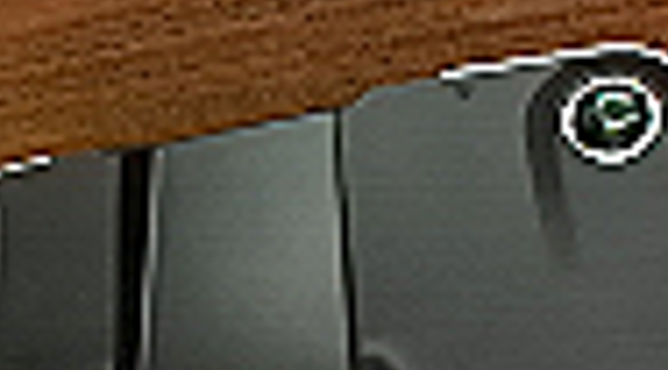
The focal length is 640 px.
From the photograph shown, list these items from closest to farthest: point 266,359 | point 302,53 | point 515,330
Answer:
point 515,330 < point 266,359 < point 302,53

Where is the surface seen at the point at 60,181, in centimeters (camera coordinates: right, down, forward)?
(-23.1, -0.3, 52.7)

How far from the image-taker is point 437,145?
1.442ft

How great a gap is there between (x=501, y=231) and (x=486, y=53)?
0.247 meters

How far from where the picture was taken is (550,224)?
0.415 metres

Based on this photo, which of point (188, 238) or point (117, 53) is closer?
point (188, 238)

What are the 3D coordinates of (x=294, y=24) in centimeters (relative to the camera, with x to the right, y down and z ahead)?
(-4.7, -18.7, 76.0)

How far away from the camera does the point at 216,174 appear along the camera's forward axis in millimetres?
497

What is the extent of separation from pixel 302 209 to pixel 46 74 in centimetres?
51.3

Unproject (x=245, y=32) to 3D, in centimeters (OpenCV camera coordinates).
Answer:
(-10.8, -18.3, 77.7)

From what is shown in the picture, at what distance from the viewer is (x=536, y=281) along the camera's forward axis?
409 mm

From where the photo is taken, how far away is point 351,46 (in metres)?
0.730

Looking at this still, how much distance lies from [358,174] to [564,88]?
0.142 m

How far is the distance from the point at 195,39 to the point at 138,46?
0.078 metres

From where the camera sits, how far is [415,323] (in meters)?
0.419

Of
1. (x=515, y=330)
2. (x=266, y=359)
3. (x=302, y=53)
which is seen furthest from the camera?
(x=302, y=53)

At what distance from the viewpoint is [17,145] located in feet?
2.466

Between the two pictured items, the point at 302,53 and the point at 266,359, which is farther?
the point at 302,53

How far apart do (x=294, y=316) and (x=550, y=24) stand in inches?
13.11

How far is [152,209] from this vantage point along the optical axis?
1.689 ft

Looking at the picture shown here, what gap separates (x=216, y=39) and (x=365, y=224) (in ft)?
1.431

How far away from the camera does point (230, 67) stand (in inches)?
30.69

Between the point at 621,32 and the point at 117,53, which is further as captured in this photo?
the point at 117,53
